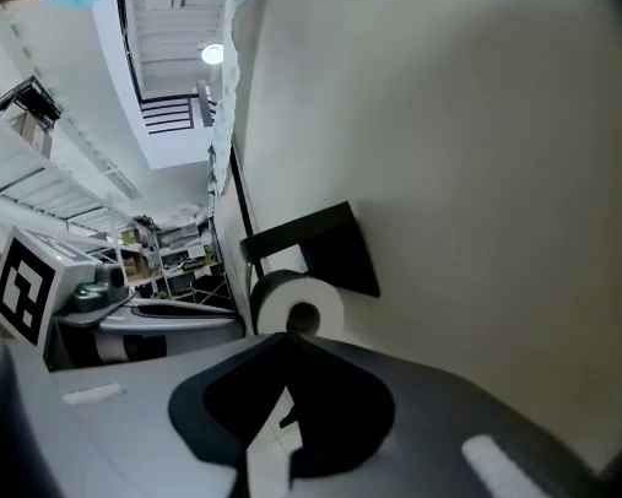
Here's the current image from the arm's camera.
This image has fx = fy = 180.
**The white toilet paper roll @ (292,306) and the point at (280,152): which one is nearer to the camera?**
white toilet paper roll @ (292,306)

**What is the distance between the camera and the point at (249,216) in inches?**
31.0

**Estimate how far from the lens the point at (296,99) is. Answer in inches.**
7.6

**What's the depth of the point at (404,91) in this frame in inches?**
3.4

